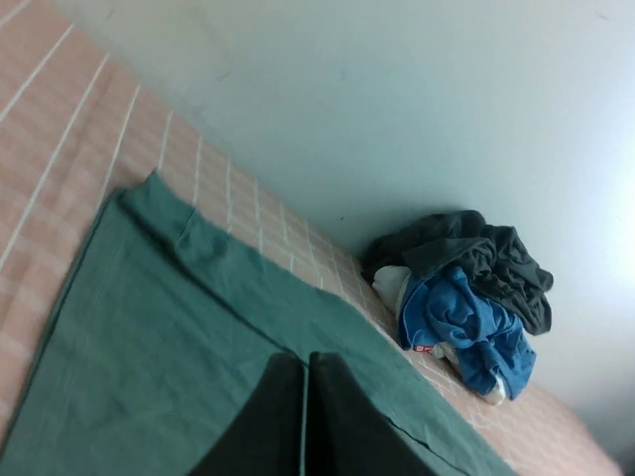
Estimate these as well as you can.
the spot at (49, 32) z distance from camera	24.8 inches
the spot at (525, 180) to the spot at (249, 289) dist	18.9 inches
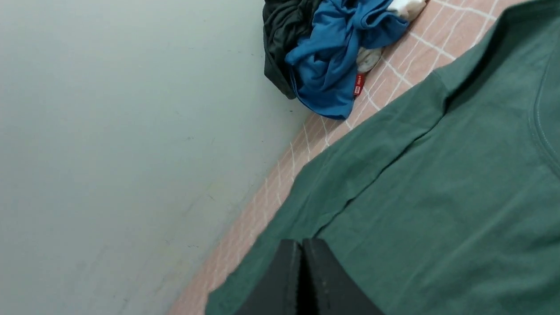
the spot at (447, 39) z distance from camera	17.4 inches
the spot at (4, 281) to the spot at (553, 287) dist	43.9 inches
